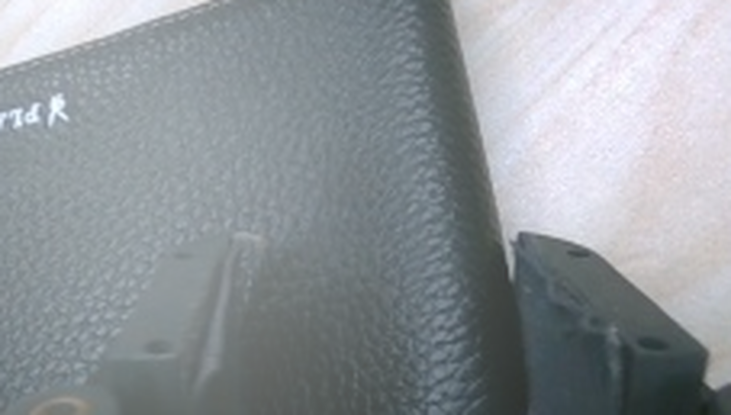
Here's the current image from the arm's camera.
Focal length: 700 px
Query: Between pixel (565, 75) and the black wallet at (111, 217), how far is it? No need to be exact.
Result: It comes to 8 centimetres.
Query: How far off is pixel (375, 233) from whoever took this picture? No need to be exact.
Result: Close to 11 centimetres.
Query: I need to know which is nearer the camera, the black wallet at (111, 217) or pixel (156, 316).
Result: That's pixel (156, 316).
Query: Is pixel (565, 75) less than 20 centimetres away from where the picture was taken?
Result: Yes.
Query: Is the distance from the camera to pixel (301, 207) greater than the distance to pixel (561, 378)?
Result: Yes.
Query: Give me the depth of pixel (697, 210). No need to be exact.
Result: 11 centimetres from the camera.
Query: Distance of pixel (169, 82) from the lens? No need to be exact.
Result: It's 13 centimetres away.
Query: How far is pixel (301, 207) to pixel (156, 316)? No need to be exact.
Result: Close to 4 centimetres.
